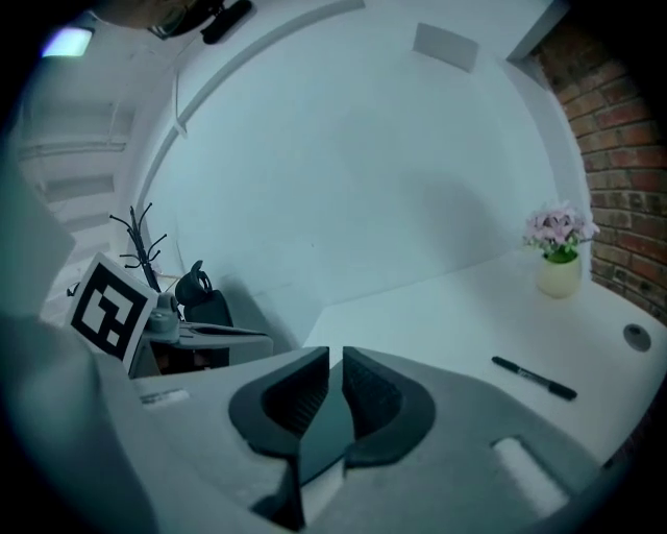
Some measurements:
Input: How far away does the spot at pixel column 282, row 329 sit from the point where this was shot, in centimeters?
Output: Depth: 79.1 cm.
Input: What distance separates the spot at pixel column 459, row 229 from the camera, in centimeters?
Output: 46.0 cm from the camera.
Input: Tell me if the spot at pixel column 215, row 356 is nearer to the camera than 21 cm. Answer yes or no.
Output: yes
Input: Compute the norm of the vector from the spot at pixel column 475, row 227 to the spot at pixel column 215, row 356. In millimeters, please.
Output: About 721 mm apart.
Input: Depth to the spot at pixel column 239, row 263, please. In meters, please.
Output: 0.751 m from the camera.
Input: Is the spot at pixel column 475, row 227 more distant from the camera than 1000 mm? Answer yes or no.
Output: no
